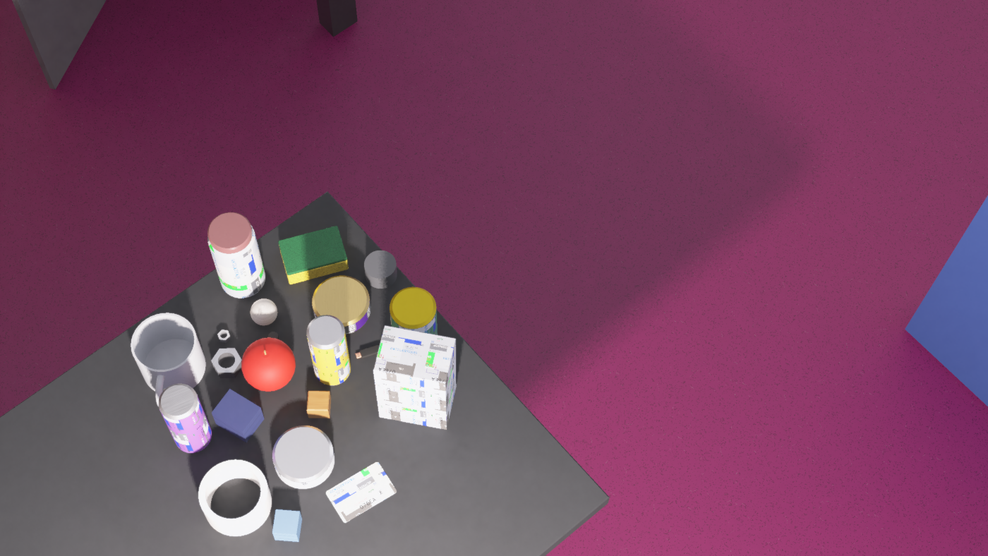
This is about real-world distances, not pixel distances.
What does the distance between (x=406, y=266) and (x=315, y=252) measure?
1035mm

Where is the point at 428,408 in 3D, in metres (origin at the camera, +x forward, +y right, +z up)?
(2.052, -0.091, -0.182)

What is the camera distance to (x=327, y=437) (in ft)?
6.788

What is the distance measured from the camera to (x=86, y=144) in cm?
336.4

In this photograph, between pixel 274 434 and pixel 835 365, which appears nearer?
pixel 274 434

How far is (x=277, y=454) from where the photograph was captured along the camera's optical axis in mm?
2053

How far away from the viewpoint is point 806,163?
337.8 centimetres

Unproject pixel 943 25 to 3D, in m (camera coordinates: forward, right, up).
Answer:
(3.570, 1.094, 0.615)

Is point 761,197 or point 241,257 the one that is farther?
point 761,197

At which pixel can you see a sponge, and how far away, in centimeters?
[313,255], 220.0 centimeters

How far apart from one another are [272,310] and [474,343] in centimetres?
103.5

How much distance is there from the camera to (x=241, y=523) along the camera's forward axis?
1992mm

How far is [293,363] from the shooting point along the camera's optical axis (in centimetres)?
210.8

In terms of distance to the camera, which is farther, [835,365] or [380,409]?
[835,365]

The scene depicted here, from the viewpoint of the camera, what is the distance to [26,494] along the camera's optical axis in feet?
6.742

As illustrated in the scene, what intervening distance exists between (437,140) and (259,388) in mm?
1389

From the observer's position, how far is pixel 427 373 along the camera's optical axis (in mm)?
1969

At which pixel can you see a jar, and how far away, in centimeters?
(236, 255), 208.5 centimeters

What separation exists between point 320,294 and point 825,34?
184.3 centimetres
